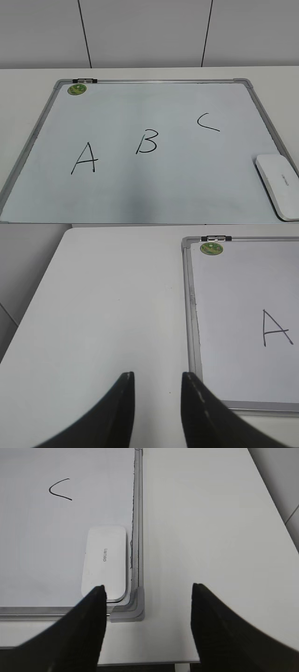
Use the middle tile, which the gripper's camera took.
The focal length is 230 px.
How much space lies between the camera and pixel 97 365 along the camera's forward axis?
385 mm

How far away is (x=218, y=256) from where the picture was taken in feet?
1.801

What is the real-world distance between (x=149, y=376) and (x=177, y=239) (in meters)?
0.398

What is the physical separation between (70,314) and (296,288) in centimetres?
45.9

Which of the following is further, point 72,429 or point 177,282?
point 177,282

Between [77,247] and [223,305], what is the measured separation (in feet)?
1.331

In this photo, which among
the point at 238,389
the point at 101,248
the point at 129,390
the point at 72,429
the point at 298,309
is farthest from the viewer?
the point at 101,248

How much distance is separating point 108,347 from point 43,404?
0.131 m

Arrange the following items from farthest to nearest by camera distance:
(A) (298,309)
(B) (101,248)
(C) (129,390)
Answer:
(B) (101,248) → (A) (298,309) → (C) (129,390)

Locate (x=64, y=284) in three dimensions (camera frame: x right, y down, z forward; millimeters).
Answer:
(-189, -97, 514)

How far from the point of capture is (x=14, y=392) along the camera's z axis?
361mm

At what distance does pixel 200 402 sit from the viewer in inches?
3.40

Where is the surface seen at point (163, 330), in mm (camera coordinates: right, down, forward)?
(26, 4, 424)

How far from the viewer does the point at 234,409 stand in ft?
1.081

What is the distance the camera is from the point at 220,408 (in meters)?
0.083

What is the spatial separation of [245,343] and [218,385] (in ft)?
0.314

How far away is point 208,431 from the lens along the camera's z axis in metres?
0.070

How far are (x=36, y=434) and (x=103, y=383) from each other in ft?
0.368

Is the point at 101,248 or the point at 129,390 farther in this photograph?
the point at 101,248

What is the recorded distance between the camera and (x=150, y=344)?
40.6 cm

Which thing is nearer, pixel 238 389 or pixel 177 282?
pixel 238 389

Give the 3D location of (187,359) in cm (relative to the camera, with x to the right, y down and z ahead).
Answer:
(6.3, 5.2, 38.4)

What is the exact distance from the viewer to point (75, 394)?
355 millimetres
